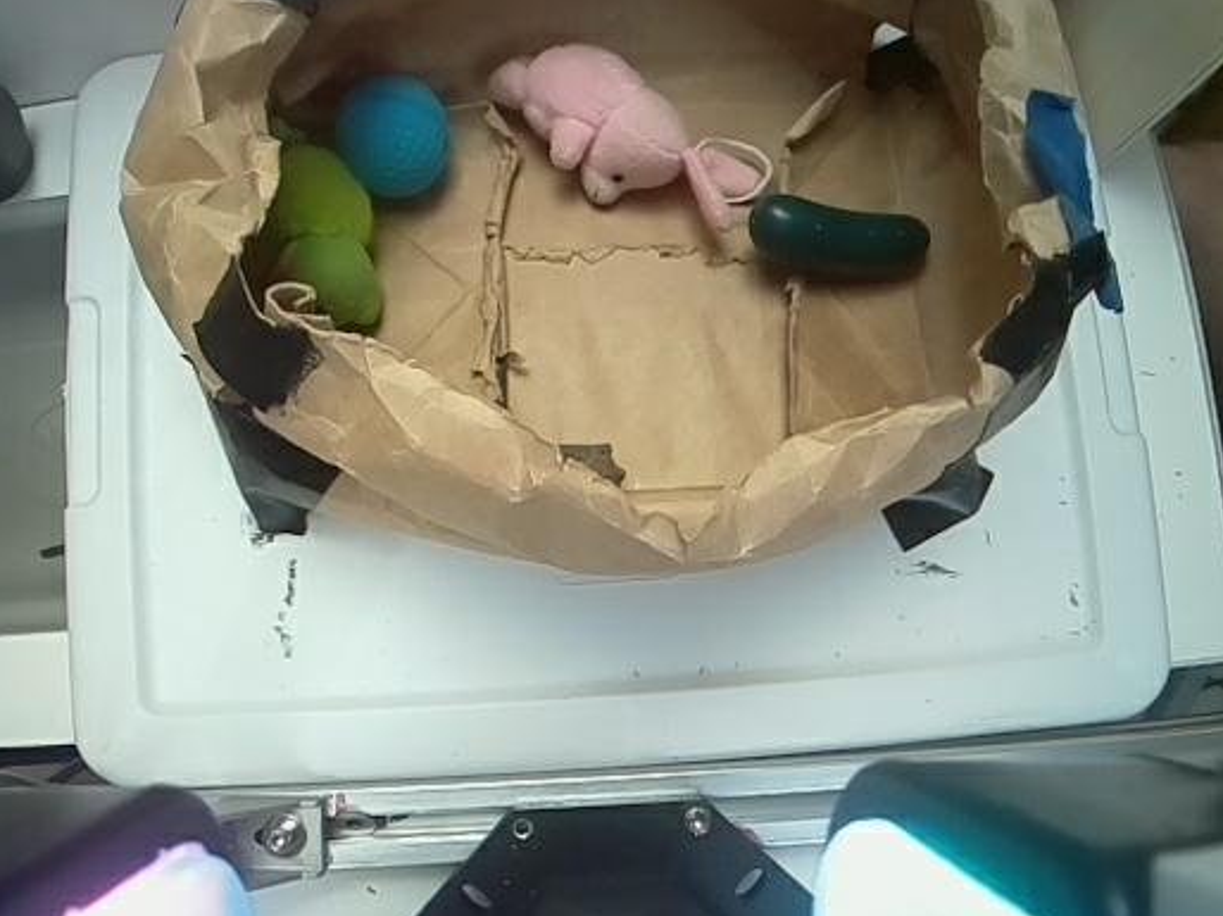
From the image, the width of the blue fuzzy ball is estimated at 41 millimetres.
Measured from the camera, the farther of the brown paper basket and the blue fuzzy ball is the blue fuzzy ball.
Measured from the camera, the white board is 283 millimetres away.
